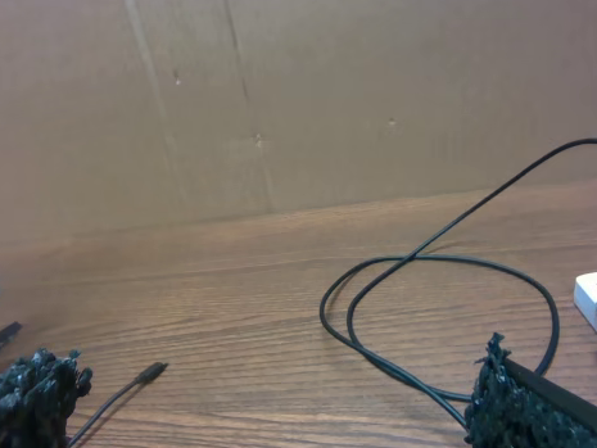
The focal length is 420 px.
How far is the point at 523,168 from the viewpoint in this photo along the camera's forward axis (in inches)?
22.75

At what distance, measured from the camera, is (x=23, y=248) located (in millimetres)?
735

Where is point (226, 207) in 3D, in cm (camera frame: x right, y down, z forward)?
(-11.7, -2.7, 67.3)

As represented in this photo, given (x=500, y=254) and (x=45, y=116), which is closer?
(x=500, y=254)

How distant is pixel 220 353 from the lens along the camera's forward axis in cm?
38.7

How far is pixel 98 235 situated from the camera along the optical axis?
72.3 centimetres

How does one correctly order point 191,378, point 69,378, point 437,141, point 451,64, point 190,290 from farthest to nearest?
point 437,141 → point 451,64 → point 190,290 → point 191,378 → point 69,378

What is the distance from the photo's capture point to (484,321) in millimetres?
363

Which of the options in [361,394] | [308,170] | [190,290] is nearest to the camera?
[361,394]

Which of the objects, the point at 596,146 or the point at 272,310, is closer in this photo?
the point at 272,310

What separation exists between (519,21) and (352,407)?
1.583 feet

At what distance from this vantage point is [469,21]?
1.688ft

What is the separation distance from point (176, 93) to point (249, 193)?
185 mm

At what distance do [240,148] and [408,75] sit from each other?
0.26 meters

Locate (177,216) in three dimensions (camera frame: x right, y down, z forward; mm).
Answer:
(-204, -13, 694)

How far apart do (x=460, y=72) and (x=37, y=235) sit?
29.99 inches

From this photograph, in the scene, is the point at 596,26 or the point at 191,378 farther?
the point at 596,26

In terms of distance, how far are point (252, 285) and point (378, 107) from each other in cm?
29.6

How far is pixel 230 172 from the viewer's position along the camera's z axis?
0.65 m

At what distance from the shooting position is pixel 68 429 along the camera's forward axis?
13.16 inches

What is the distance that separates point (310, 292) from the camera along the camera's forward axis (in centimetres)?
44.9

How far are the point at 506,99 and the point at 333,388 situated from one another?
434 millimetres

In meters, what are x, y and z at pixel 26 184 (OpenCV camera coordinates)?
(-0.486, -0.071, 0.714)
